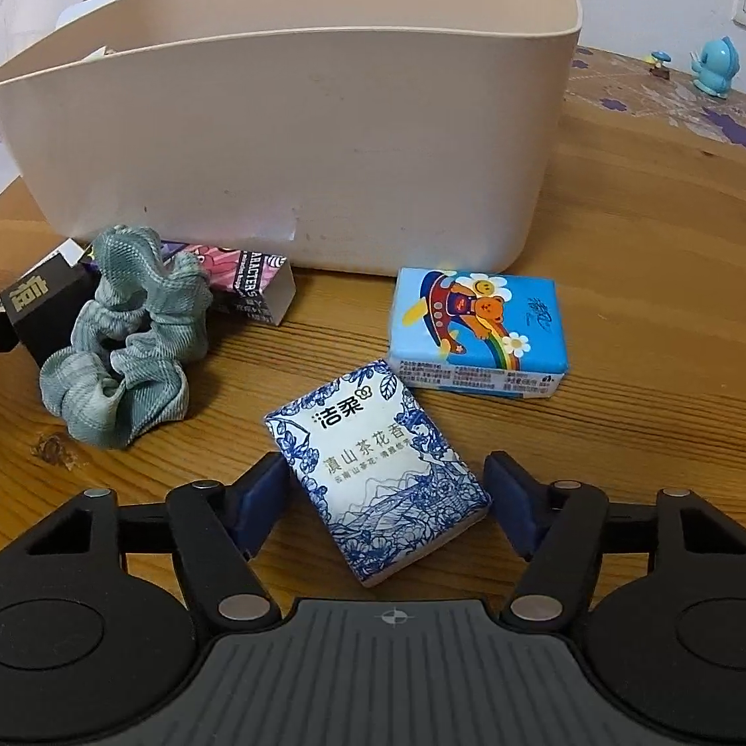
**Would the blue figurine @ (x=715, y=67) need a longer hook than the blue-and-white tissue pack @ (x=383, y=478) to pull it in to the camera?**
yes

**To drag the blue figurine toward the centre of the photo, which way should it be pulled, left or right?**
left

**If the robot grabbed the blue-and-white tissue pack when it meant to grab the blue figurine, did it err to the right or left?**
left

